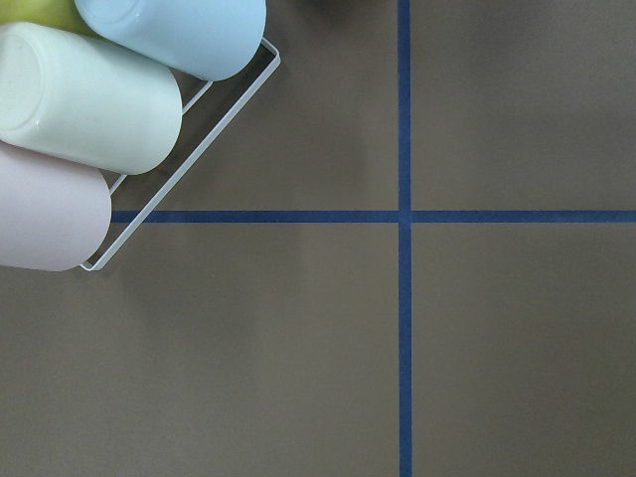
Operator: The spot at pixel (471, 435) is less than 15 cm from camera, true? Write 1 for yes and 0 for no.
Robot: 0
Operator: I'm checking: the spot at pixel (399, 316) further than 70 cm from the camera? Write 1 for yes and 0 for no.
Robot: 0
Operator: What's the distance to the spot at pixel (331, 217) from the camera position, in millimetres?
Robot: 366
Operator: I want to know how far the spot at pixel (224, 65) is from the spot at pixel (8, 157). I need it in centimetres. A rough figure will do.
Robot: 13
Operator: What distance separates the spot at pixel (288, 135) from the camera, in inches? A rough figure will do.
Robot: 14
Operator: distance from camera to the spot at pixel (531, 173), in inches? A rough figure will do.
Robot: 14
